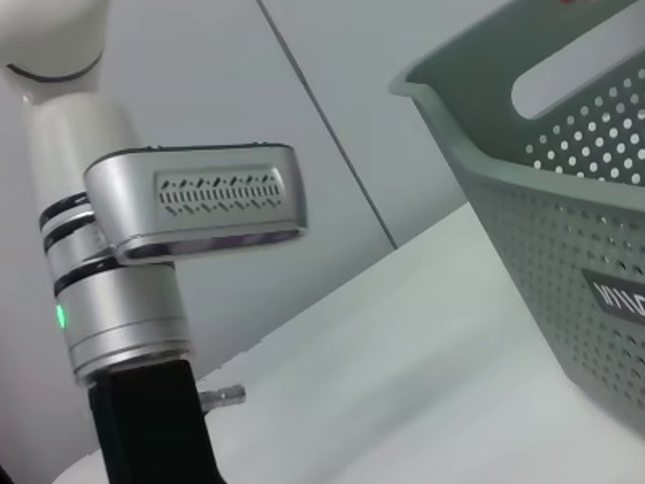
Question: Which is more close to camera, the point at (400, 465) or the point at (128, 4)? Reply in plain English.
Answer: The point at (400, 465) sits closer.

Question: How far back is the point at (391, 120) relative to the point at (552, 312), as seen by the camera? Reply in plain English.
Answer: 0.443m farther.

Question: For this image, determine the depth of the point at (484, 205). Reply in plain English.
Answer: It's about 0.460m away.

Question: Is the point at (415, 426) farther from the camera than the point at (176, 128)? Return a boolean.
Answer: False

